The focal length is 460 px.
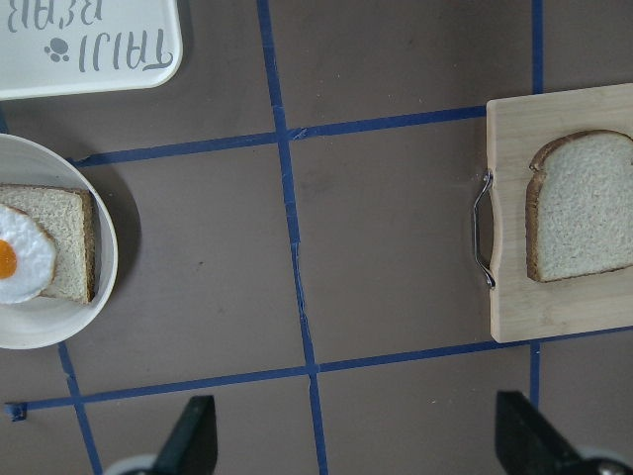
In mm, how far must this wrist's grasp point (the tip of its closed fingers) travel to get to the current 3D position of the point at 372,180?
296

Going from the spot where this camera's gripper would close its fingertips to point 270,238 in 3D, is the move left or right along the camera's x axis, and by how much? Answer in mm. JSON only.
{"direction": "left", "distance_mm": 61}

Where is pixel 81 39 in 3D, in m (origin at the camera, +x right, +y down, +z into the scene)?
(-0.205, -0.166, 0.388)

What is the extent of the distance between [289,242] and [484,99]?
0.224m

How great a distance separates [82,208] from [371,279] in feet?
0.899

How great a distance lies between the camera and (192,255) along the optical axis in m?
0.442

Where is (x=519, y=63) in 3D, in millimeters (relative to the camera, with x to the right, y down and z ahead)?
(178, -154, 411)

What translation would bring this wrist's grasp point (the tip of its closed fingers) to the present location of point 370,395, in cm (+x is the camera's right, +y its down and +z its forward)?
(4.1, 11.2, 33.0)

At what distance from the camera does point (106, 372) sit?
1.539ft

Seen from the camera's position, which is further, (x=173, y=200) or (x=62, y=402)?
(x=62, y=402)

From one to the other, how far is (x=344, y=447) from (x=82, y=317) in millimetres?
306

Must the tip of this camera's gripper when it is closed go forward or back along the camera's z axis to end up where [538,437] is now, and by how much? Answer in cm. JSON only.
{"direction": "back", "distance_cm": 4.3}

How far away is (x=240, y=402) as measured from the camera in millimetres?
484

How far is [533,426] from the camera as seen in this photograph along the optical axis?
4.77 inches

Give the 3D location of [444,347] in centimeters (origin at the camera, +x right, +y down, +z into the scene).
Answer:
(12.8, 11.9, 47.9)

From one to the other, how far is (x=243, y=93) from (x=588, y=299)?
39.1 centimetres

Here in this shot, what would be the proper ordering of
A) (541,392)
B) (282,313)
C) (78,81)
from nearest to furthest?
1. (78,81)
2. (282,313)
3. (541,392)

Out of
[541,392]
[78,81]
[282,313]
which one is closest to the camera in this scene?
[78,81]

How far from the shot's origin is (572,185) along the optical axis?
41.6 cm

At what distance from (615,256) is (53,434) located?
0.600 metres

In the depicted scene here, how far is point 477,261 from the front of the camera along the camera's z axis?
454 mm

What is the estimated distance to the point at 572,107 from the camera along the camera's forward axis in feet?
1.345

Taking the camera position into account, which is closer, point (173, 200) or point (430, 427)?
point (173, 200)

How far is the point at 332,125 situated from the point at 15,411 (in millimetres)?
436

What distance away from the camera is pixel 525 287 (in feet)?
1.478

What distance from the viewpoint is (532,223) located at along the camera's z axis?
0.425 metres
